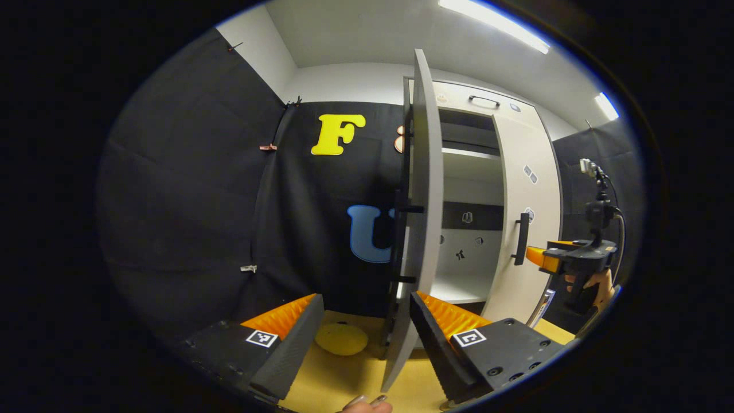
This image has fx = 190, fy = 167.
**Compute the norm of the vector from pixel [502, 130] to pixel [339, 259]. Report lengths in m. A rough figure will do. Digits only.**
0.93

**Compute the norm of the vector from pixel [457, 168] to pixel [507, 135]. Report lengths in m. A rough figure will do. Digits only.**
0.23

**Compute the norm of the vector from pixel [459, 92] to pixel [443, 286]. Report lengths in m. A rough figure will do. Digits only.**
0.73

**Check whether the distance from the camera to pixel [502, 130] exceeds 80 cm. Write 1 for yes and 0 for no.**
0

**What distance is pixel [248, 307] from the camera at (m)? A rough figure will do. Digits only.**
0.67

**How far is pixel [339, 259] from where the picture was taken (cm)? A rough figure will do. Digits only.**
90

